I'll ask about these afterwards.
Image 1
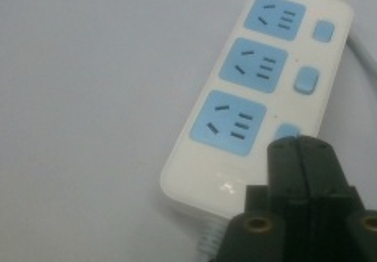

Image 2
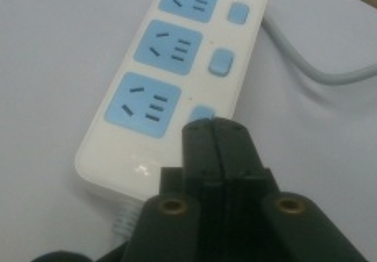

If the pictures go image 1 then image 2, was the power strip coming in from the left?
No

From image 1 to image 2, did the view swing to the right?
Yes

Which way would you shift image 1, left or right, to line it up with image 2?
Left

